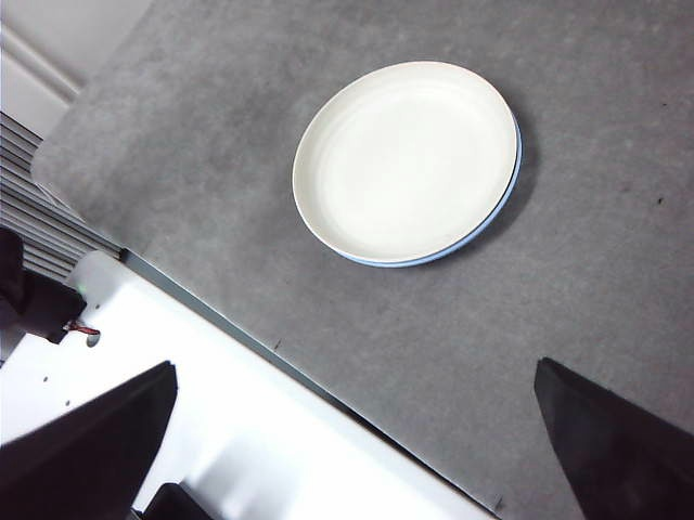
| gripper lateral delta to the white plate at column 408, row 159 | 5 cm to the right |
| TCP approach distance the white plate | 35 cm |
